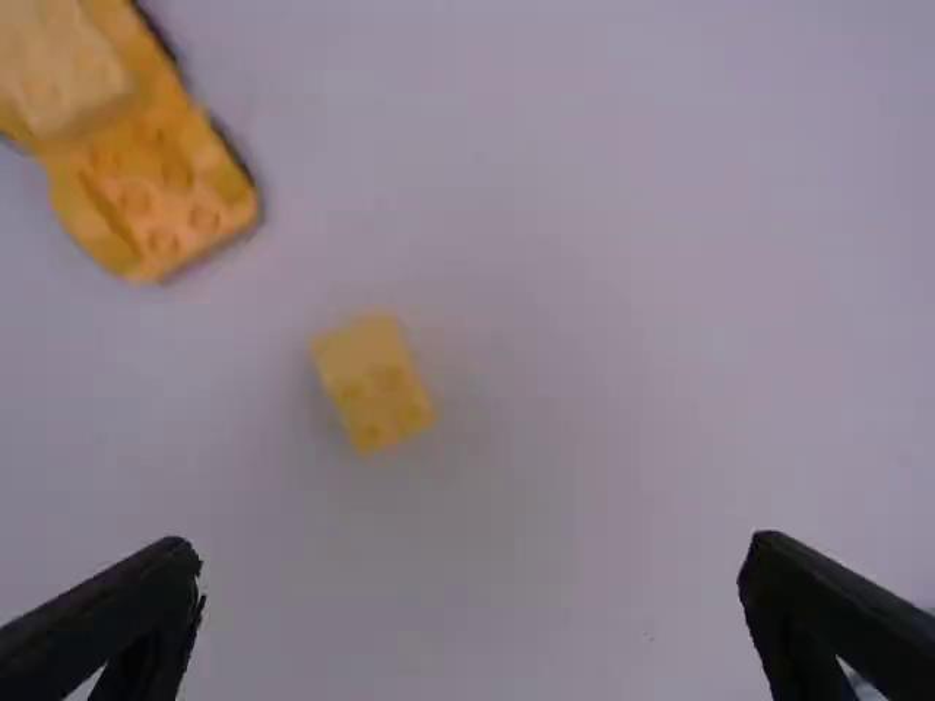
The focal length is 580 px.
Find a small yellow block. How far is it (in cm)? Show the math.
Position in the image: (361, 358)
Endpoints: (349, 326), (397, 441)
Size in the image = √((397 - 349)² + (441 - 326)²) = 125 px
Physical size ≈ 4.7 cm
Depth = focal length × physical size / size in the image = 580 × 4.7 / 125 = 21.8 cm
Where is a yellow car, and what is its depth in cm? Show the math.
Position in the image: (151, 190)
Endpoints: (46, 167), (179, 79)
Size in the image = √((179 - 46)² + (167 - 79)²) = 159 px
Physical size ≈ 5.1 cm
Depth = focal length × physical size / size in the image = 580 × 5.1 / 159 = 18.6 cm
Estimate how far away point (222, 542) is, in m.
0.23
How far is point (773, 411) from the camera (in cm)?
26.8
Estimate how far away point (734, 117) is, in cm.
25.1
